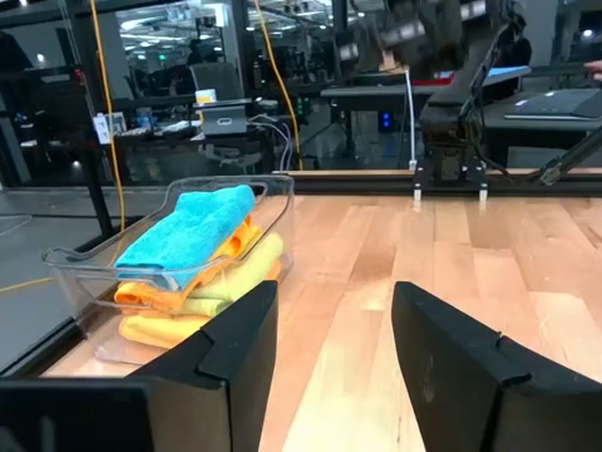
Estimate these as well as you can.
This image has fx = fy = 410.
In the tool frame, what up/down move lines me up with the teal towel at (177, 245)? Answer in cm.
Down: 8.9 cm

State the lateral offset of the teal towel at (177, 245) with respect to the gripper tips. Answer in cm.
Left: 12.9 cm

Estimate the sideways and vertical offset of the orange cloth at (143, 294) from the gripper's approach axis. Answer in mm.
Left: 154 mm, down: 124 mm

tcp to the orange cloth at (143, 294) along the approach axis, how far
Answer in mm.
228 mm

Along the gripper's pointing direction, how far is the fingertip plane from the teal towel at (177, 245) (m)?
0.258 m

